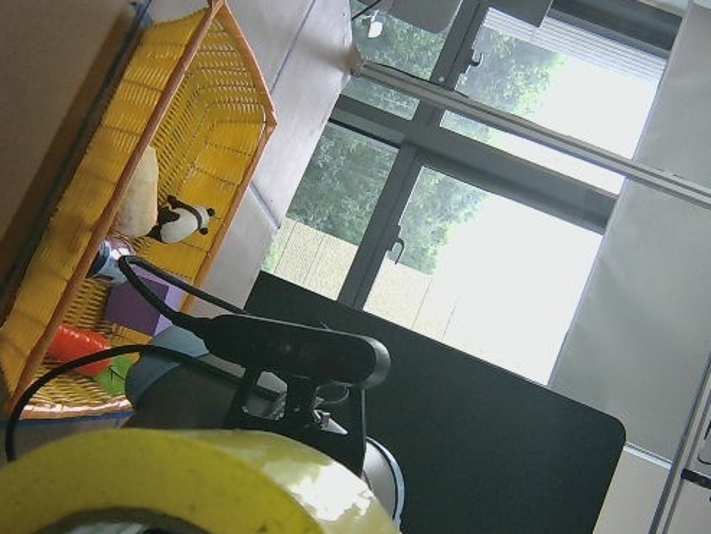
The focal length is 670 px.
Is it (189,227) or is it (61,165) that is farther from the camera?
(189,227)

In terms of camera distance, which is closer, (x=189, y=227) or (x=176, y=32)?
(x=176, y=32)

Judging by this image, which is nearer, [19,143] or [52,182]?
[19,143]

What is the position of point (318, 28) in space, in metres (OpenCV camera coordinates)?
(-0.062, -0.397, 1.131)

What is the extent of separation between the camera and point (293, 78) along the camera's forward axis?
43.64 inches

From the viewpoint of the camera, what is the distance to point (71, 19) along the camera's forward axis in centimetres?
51.9

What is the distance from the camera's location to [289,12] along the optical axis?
3.177ft

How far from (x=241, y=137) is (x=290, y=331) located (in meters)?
0.551

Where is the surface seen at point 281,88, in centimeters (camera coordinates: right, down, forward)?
(-11.6, -28.1, 107.1)

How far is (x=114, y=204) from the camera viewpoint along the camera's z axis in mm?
566

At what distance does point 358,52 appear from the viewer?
1419mm

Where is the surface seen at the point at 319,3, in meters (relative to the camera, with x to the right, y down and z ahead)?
(-0.058, -0.421, 1.088)

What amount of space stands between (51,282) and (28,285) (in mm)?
27

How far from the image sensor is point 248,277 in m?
1.325

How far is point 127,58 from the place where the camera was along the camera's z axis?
2.017 feet

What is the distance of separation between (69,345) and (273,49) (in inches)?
20.66

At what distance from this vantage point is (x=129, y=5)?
23.01 inches

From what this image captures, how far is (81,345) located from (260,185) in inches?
21.95

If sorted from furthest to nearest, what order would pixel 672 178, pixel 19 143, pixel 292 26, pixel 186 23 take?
1. pixel 672 178
2. pixel 292 26
3. pixel 186 23
4. pixel 19 143

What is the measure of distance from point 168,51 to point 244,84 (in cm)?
16.4

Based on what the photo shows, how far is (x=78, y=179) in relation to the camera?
23.42 inches

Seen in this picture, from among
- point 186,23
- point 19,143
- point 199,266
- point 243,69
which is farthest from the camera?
point 199,266

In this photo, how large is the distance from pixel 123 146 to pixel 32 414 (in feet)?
0.797
